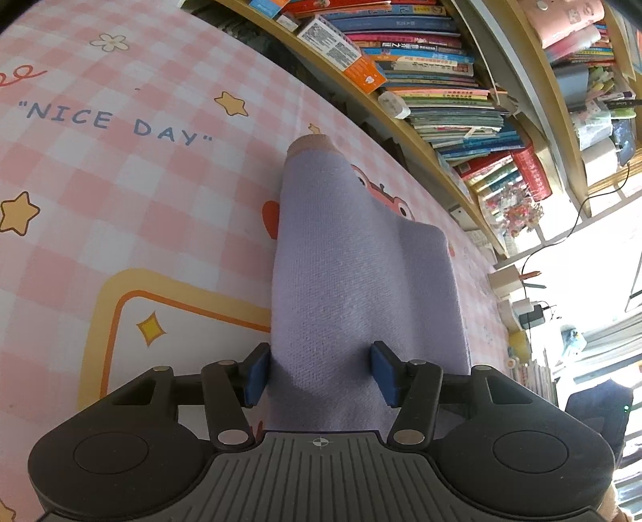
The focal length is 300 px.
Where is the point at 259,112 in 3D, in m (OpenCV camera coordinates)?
(-0.059, -0.155, 0.247)

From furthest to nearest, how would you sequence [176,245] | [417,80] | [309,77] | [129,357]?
[309,77] > [417,80] > [176,245] > [129,357]

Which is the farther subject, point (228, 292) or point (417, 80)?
point (417, 80)

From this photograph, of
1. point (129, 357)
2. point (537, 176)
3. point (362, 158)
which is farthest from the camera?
point (537, 176)

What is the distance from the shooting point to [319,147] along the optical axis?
0.187 metres

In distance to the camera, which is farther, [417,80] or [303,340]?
[417,80]

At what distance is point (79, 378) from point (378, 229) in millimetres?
197

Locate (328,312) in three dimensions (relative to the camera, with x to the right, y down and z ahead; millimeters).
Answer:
(3, 16, 135)

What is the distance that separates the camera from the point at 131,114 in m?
0.151

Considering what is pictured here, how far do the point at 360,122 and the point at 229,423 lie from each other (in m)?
0.715

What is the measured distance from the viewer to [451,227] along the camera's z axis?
0.529 metres

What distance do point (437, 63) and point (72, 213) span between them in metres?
0.519

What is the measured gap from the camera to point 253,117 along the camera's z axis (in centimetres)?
23.9

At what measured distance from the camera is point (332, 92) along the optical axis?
0.548 metres

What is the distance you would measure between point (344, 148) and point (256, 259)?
22.1 centimetres

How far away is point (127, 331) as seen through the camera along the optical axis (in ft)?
0.380

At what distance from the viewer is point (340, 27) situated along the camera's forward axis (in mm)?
331

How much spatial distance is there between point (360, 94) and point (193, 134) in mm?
293

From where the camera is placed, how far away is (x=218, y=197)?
0.182m

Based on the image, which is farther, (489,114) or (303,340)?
(489,114)

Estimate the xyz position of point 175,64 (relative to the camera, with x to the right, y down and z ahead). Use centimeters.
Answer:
(-13.0, -19.0, 19.3)

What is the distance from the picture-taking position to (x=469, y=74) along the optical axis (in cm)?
39.1

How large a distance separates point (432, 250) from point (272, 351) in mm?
160
